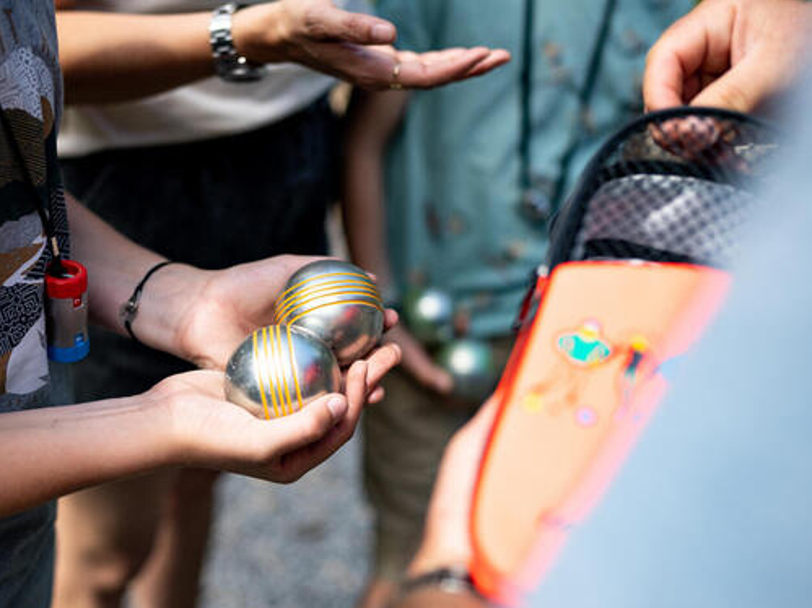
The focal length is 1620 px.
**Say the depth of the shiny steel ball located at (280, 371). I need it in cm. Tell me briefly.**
It's about 98.1 cm away.

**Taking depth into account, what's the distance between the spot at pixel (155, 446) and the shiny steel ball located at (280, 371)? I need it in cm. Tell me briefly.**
Looks like 8.8 cm.

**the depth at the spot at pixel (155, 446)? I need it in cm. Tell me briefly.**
I'd say 96.7 cm.

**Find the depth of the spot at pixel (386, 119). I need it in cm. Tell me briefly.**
About 140.5 cm.

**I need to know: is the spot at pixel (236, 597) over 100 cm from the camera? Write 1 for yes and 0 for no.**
1

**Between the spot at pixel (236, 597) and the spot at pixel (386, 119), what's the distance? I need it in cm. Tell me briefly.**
My estimate is 81.4 cm.

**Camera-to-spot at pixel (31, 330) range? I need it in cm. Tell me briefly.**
Roughly 102.1 cm from the viewpoint.

